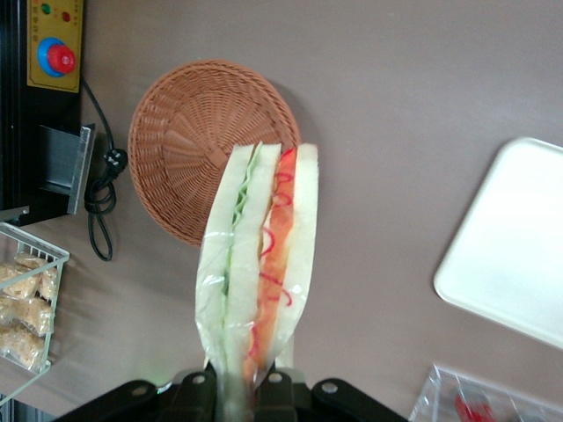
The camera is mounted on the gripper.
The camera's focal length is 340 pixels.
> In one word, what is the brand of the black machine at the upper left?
I can't tell the brand from this photo.
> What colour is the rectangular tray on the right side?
White
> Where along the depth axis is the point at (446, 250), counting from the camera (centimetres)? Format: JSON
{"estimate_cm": 52.4}
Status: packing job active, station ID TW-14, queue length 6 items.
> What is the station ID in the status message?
The station ID is TW-14.
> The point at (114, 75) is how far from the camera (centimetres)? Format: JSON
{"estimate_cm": 59.3}
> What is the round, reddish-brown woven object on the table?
A wicker basket
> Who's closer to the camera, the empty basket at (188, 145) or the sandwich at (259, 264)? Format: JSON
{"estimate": "sandwich"}
